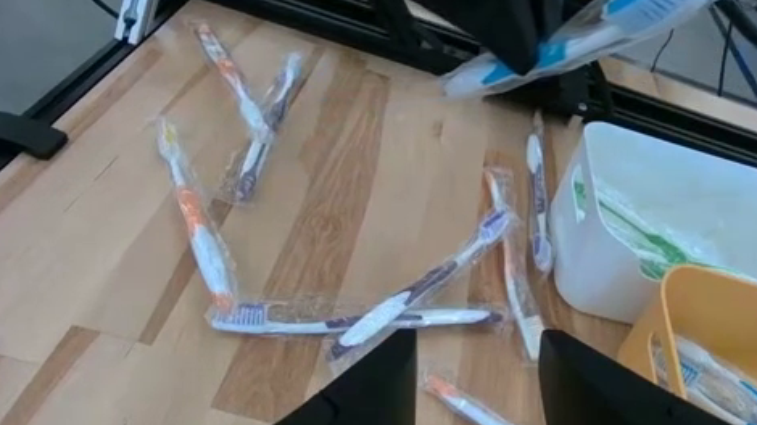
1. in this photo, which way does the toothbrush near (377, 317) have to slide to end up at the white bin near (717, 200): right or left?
right
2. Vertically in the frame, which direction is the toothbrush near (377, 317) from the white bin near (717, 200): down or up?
down
